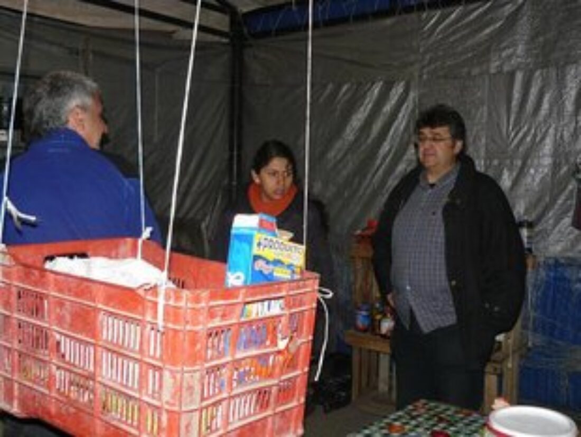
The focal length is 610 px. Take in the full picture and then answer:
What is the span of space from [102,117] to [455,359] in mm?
1378

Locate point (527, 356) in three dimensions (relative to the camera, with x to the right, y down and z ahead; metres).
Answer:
(1.30, 0.76, 3.35)

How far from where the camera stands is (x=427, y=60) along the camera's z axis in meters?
3.58

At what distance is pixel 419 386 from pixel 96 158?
4.79 feet

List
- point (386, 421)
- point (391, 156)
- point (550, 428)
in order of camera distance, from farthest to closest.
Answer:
point (391, 156), point (386, 421), point (550, 428)

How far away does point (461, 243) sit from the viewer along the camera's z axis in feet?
6.71

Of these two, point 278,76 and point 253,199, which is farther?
point 278,76

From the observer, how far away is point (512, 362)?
10.4ft

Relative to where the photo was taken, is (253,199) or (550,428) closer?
(550,428)

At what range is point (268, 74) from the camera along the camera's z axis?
434cm

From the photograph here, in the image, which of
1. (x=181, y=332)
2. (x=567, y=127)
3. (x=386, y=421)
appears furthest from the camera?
(x=567, y=127)

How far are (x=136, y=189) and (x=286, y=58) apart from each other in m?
3.03

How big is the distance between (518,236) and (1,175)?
163cm

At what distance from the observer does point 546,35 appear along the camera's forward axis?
3.18m

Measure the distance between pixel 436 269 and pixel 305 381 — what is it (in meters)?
1.25

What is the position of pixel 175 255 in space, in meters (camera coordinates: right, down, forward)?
(-0.21, 0.07, 1.13)

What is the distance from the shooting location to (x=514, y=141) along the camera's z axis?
3.34 m

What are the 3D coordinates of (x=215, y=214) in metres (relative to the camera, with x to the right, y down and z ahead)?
(-0.55, -0.03, 4.49)

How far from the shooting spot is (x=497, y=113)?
3.38 metres

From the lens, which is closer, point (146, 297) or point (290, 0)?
point (146, 297)

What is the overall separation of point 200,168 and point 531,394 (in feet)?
8.62

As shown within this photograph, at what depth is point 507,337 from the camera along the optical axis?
3119mm

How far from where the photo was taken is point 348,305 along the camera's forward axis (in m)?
3.97
